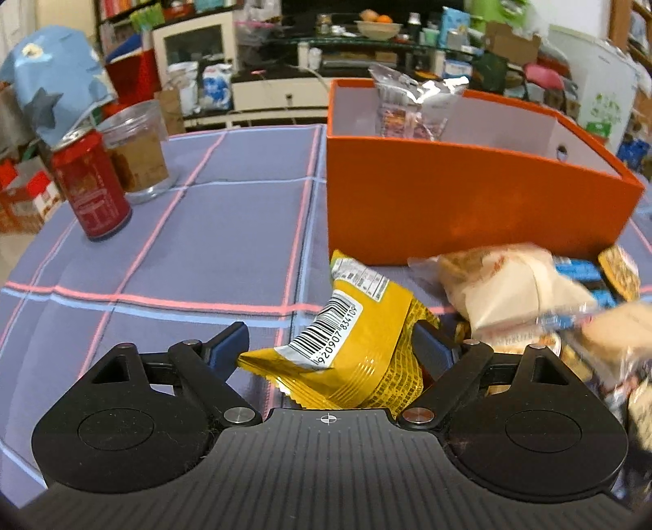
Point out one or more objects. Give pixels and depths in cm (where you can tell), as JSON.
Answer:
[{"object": "yellow packet", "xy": [359, 347]}, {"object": "orange box", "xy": [468, 200], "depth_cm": 18.3}, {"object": "low white cabinet", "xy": [281, 95], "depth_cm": 132.0}]

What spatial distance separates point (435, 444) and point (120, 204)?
1.120 ft

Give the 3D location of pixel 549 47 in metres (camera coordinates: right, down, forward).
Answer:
(1.242, -1.197, 1.084)

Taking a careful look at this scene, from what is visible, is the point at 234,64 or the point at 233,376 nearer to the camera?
the point at 233,376

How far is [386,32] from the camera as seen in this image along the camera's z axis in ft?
3.842

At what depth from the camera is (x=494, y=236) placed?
0.670 ft

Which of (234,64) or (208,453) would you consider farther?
(234,64)

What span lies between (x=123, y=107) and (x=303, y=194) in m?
1.630

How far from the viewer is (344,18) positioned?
1.242m

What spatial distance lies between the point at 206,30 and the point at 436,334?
1739mm

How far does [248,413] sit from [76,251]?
32.8cm

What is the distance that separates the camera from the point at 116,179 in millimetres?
255

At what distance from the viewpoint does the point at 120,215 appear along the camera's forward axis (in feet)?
0.877

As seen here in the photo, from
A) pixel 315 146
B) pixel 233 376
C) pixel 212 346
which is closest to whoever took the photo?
pixel 212 346

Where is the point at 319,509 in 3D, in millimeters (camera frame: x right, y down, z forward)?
(-2, 42, 37)

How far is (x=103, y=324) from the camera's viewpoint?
0.618 feet

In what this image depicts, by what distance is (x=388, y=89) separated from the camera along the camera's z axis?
0.250m

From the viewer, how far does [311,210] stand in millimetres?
281
